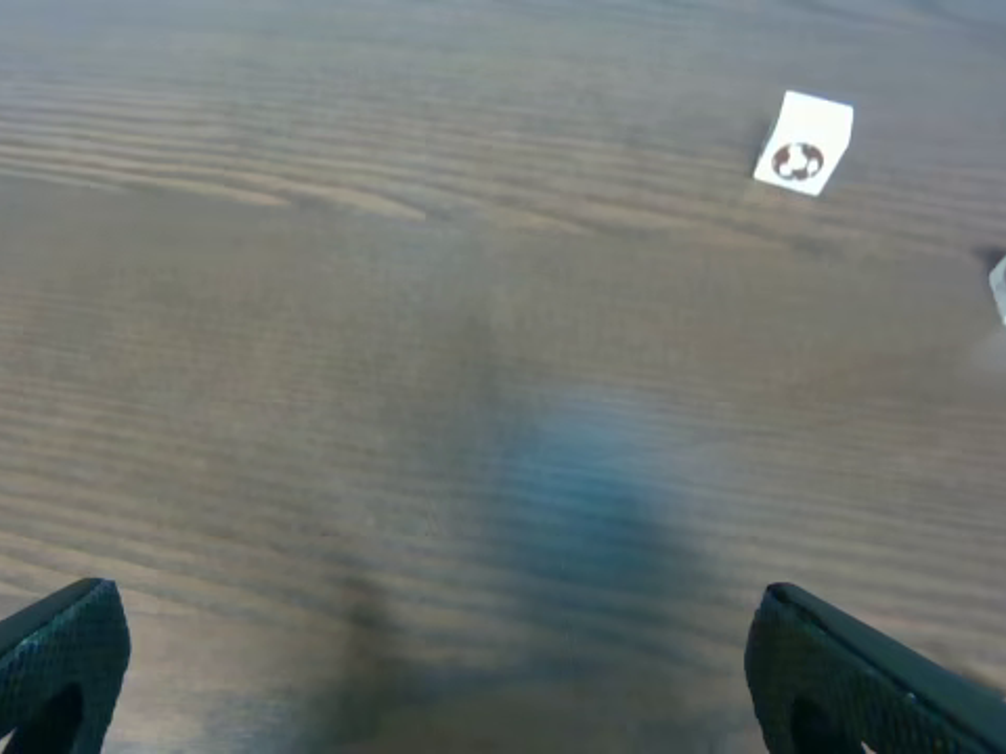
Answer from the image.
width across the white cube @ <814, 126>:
1.2 in.
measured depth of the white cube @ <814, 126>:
11.7 in.
